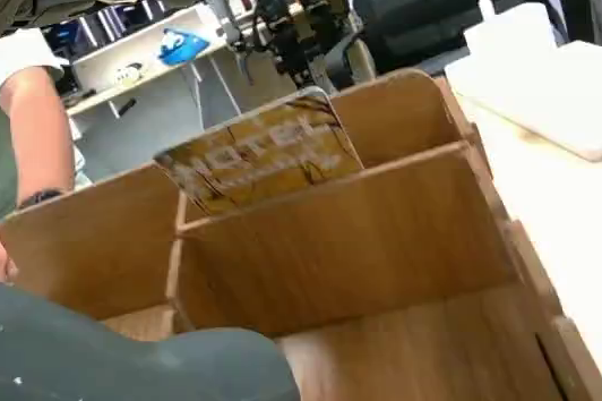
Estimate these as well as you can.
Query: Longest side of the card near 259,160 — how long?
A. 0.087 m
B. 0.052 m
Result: B.
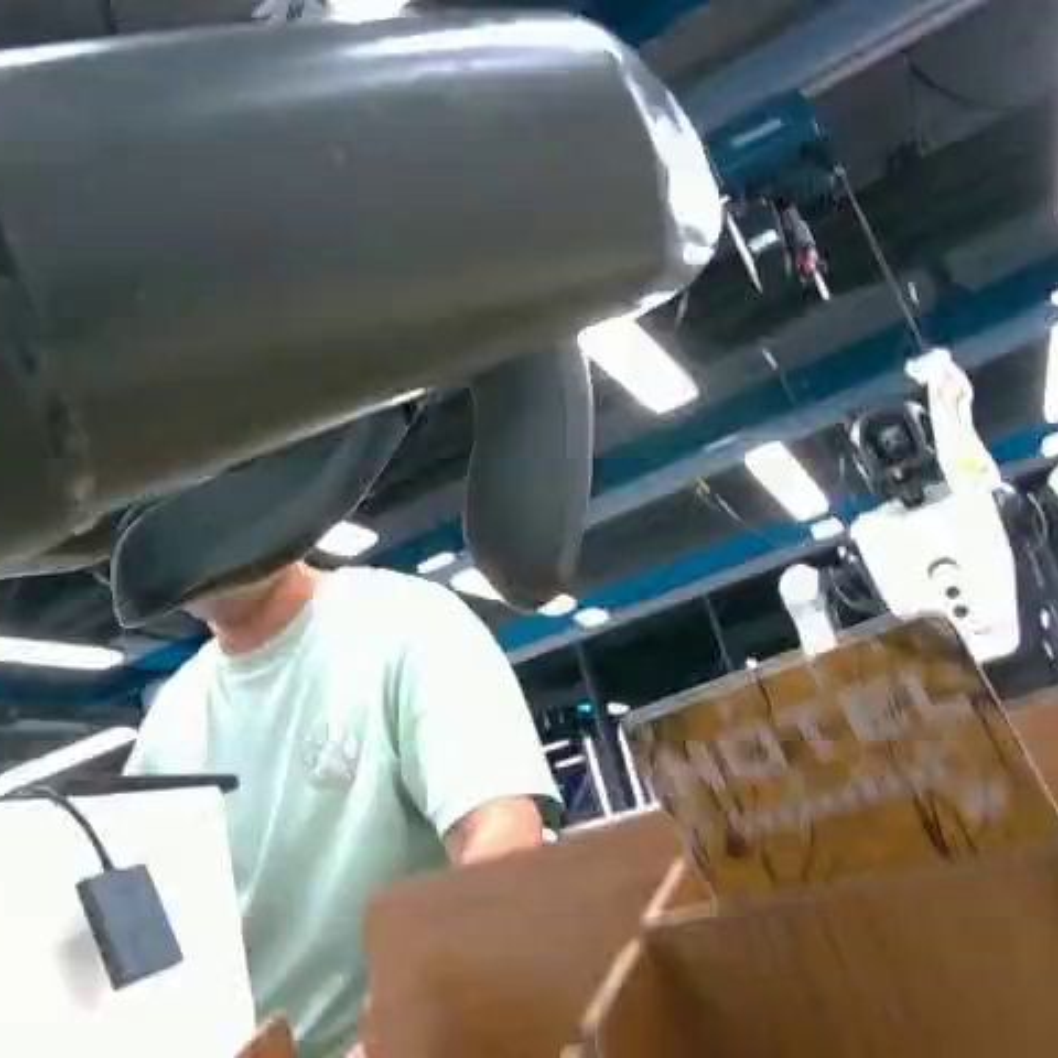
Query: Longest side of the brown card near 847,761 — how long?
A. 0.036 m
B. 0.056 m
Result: B.
